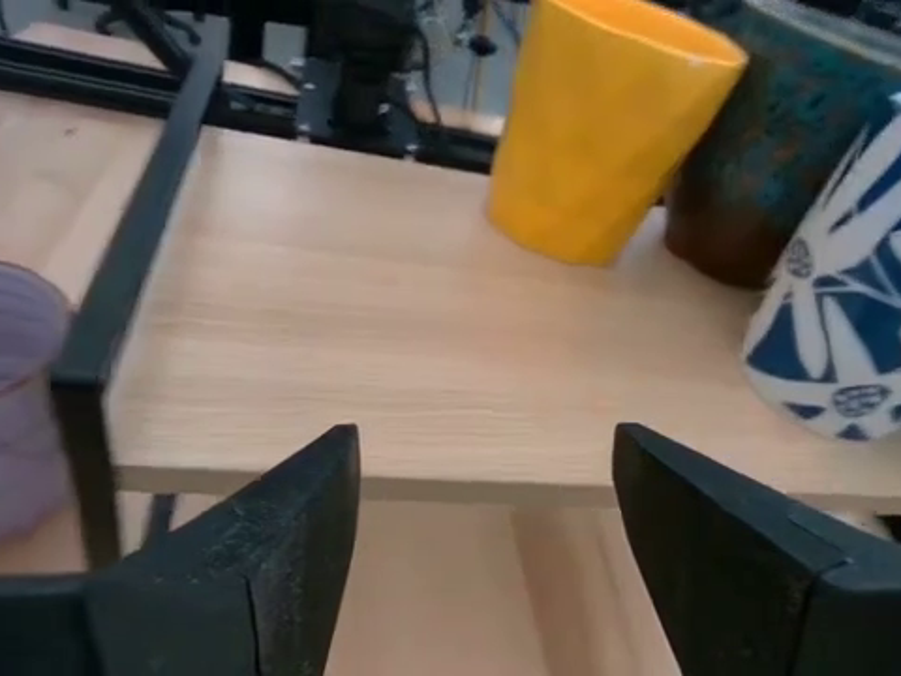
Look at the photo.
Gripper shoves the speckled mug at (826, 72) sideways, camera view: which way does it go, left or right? Right
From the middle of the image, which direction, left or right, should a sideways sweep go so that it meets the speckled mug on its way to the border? Right
